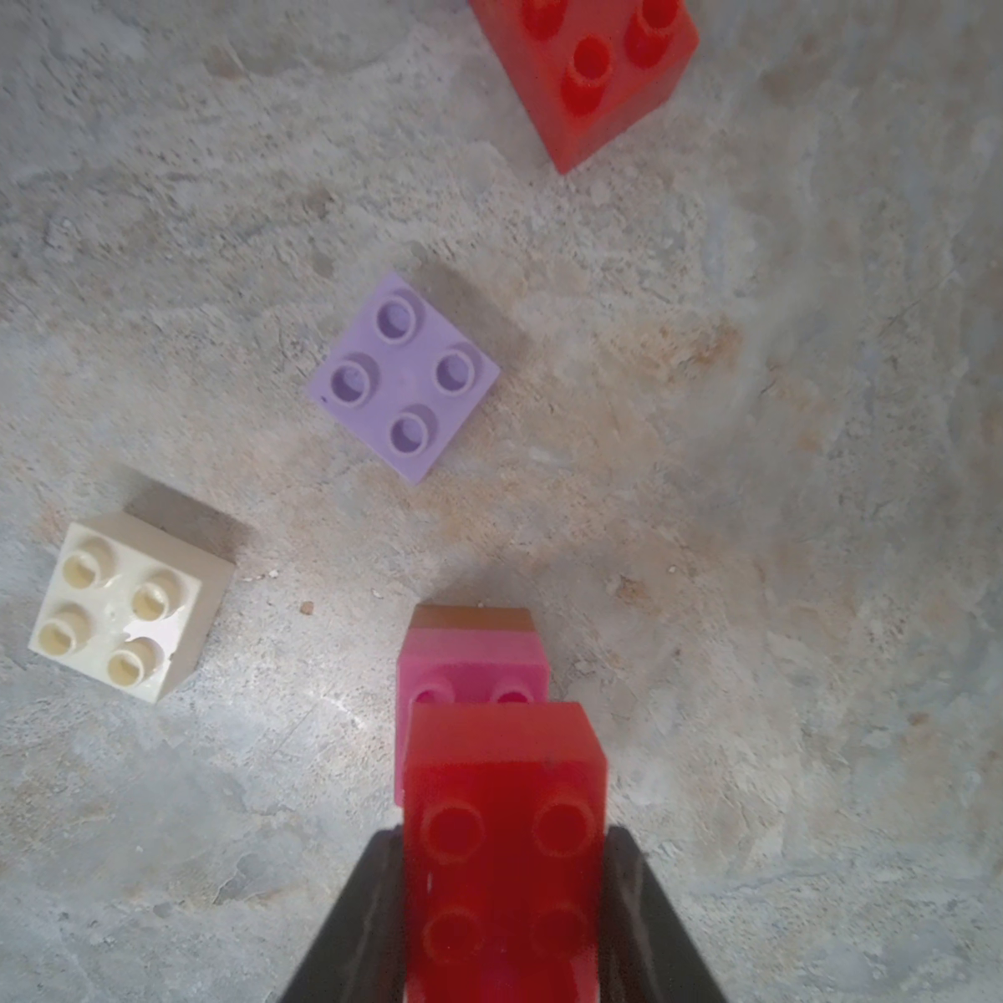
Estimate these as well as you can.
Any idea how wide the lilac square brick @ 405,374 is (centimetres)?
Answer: Approx. 3.2 cm
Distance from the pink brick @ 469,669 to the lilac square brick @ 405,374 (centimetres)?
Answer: Approx. 6.2 cm
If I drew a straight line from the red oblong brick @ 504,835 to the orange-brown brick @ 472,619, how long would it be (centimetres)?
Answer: Approx. 6.5 cm
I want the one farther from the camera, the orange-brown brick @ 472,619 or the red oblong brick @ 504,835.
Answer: The orange-brown brick
